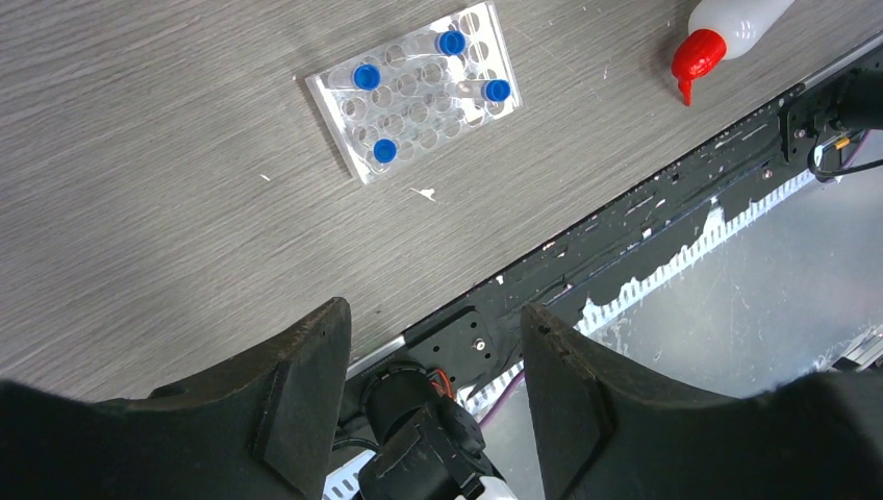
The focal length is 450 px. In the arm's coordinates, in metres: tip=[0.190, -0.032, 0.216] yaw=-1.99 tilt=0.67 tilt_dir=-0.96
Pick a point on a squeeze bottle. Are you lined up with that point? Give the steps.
Squeeze bottle: at (731, 23)
Where the gripper would land if it went straight down: (332, 197)
Offset right in the image: about 0.328 m
Offset up in the image: about 0.129 m
Image right, in the arm's axes = (cos(yaw), sin(yaw)) = (cos(-1.99), sin(-1.99)) = (-0.407, -0.913)
Image up, in the arm's axes = (-sin(yaw), cos(yaw)) = (0.913, -0.407)
Move = offset right * image right + offset up * image up = 0.328 * (-0.407, -0.913) + 0.129 * (0.913, -0.407) = (-0.016, -0.352) m
Goal = tip + move = (0.190, -0.032) + (-0.016, -0.352) = (0.174, -0.384) m
Distance to move = sqrt((-0.016)^2 + (-0.352)^2) = 0.352 m
Lined up (within 0.02 m)? 0.352 >= 0.02, so no
